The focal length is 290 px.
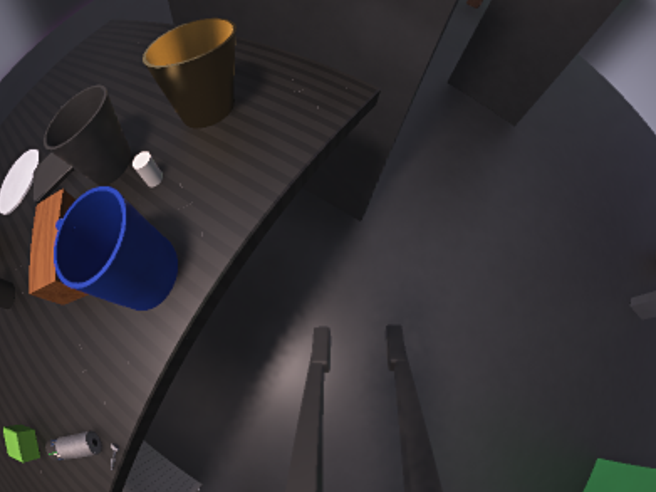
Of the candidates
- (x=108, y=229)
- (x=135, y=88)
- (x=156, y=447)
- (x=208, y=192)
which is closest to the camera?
(x=108, y=229)

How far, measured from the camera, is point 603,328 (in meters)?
0.884

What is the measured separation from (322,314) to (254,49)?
2.335 feet

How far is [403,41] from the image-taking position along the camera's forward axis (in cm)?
37.9

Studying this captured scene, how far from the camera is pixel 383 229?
966mm

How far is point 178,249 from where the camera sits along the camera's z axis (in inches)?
8.79

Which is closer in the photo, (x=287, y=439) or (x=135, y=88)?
(x=135, y=88)

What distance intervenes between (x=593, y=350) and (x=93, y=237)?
158.9 centimetres

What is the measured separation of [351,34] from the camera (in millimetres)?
417

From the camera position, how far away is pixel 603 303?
931 mm

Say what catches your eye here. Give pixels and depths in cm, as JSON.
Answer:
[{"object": "block", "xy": [44, 251], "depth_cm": 16.5}, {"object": "battery", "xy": [86, 440], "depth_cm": 14.1}, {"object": "cap", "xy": [148, 168], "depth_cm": 22.1}, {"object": "cup", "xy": [200, 76], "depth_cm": 20.4}, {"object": "mug", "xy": [133, 261], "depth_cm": 15.3}]

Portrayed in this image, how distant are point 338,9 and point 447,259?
82.7 centimetres

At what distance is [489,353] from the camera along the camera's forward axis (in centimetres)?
83.1

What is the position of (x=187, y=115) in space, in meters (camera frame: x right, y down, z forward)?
(-0.142, -0.131, 0.247)

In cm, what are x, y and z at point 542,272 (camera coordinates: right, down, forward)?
(88.0, 9.3, 95.7)

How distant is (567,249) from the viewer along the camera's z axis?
1.013 metres

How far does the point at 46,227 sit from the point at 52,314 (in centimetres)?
8.7

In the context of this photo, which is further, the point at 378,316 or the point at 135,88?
the point at 378,316
